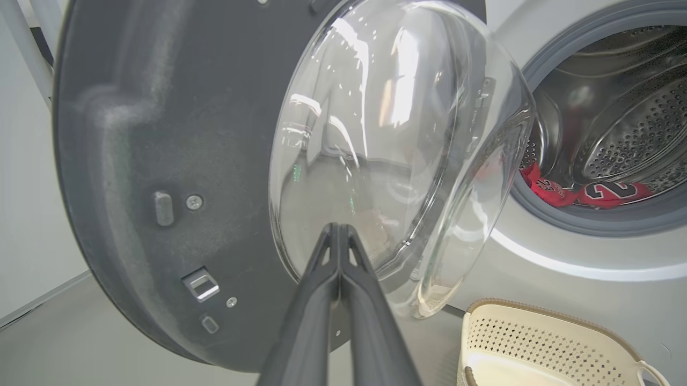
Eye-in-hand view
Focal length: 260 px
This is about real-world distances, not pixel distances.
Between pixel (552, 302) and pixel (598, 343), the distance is 10 centimeters.
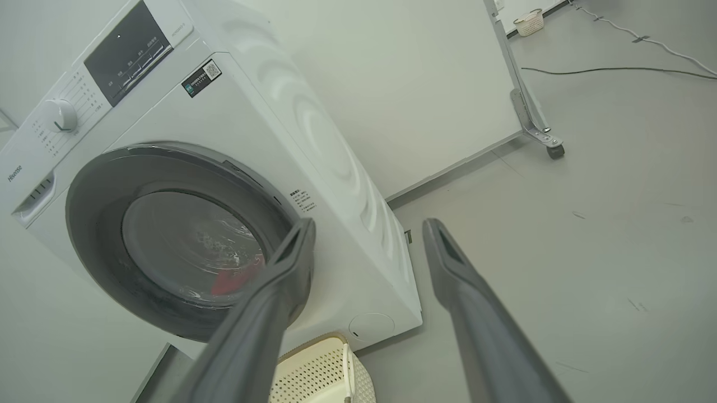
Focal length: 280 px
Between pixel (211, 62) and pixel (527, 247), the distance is 77 centimeters.
